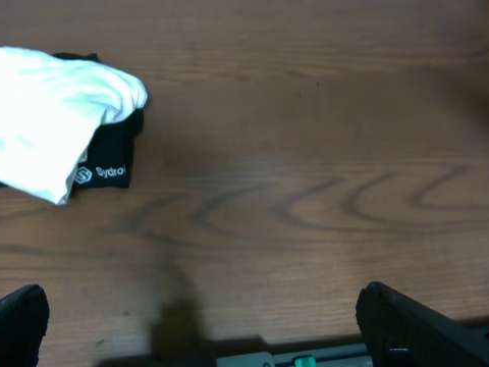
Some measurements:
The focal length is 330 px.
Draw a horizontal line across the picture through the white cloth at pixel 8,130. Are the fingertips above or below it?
Below
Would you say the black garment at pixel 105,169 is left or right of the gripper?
Left
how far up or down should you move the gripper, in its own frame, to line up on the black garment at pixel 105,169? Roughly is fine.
10 cm down
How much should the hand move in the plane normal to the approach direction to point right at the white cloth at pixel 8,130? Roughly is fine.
23 cm to the left and 4 cm down
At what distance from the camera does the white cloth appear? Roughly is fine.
39 cm
